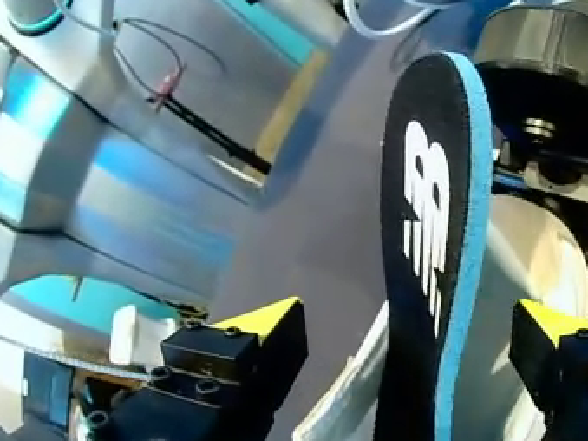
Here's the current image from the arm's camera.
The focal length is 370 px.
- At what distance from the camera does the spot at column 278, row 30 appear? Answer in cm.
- About 224.8 cm
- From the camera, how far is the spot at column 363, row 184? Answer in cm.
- About 32.2 cm
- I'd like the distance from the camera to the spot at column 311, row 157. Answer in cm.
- About 40.3 cm
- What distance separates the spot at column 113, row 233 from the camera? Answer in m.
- About 0.654 m
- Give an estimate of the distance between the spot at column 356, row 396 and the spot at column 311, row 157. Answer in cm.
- About 29.7 cm
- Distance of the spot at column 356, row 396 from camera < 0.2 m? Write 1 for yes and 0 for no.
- 1
